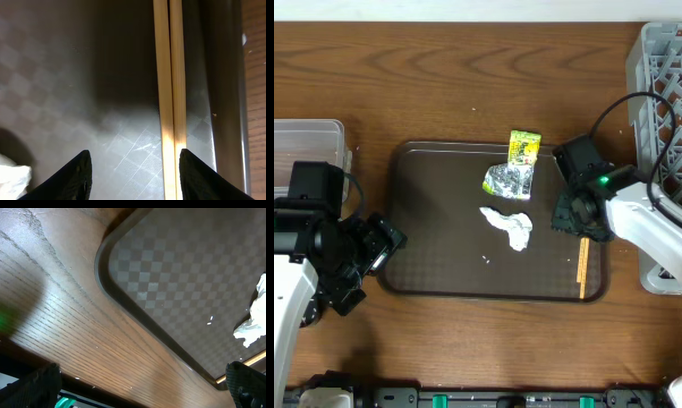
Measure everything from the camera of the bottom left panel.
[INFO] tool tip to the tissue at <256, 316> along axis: 6.8in
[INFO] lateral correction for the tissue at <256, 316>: right
